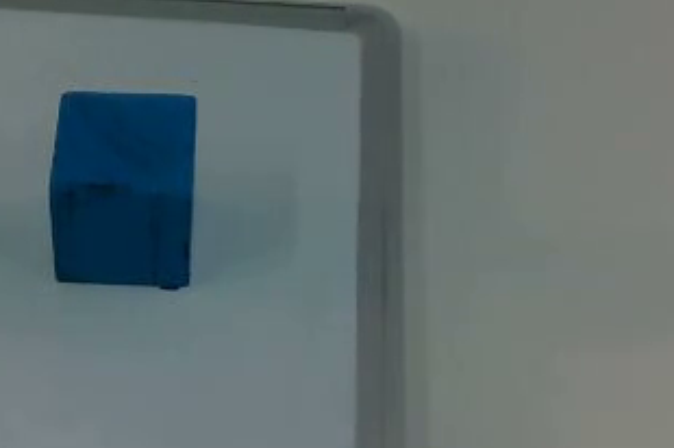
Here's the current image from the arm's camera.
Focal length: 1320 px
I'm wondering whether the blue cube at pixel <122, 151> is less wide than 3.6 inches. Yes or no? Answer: Yes
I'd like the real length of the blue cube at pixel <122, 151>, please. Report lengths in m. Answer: 0.068 metres
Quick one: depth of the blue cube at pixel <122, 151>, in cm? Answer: 45.8 centimetres
